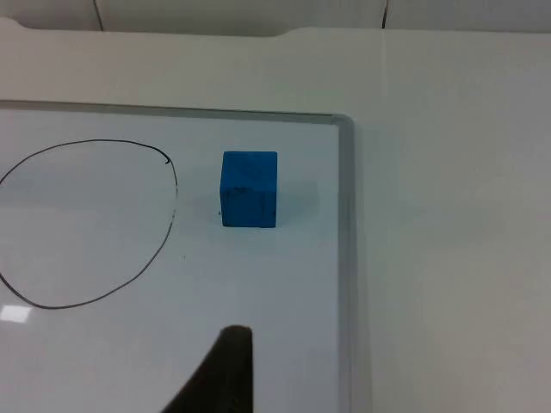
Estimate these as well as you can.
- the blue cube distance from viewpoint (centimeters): 44
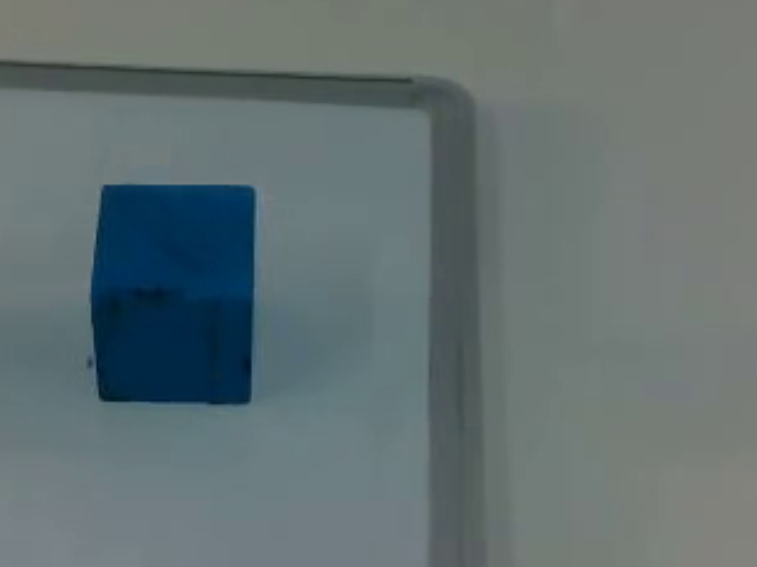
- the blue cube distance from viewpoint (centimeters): 44
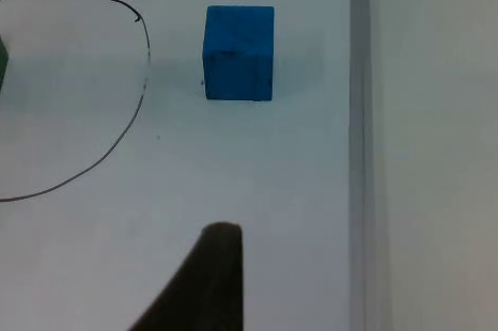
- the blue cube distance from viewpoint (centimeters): 44
